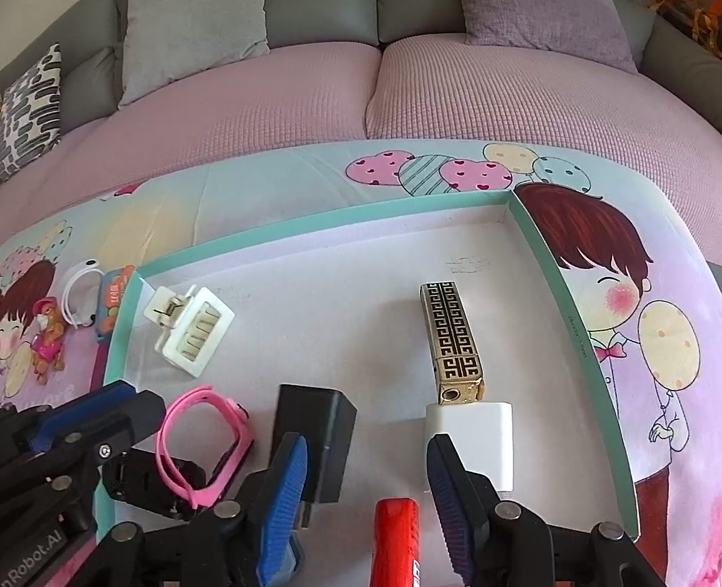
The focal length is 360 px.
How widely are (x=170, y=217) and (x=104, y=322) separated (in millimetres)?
135

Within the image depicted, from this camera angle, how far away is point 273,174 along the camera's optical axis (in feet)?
1.085

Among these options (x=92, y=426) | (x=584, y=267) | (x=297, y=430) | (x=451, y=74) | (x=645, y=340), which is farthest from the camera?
(x=451, y=74)

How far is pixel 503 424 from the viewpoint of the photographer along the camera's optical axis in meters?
0.145

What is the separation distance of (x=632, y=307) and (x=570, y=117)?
0.309m

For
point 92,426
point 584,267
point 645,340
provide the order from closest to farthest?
point 92,426
point 645,340
point 584,267

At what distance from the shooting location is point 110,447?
0.321 feet

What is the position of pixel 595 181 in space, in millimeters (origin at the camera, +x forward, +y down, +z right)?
(275, -116, 219)

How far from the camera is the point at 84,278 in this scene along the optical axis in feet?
0.918

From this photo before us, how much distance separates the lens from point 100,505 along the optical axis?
143 millimetres

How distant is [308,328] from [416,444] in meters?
0.097

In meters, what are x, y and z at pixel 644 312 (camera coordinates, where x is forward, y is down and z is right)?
(0.189, 0.004, 0.194)

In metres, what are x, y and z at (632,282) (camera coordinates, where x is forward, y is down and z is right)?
(0.204, -0.017, 0.194)

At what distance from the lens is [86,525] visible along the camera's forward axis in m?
0.059

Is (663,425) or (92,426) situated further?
(663,425)

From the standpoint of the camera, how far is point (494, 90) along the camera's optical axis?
0.407 metres

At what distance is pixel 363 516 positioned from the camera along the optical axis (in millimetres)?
152

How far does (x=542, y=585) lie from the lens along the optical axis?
42 mm

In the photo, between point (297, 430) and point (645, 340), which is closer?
point (297, 430)

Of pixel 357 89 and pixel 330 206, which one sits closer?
pixel 330 206

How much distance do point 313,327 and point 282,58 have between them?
657mm

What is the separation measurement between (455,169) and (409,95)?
0.215 metres

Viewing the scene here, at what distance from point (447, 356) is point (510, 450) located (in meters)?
0.053
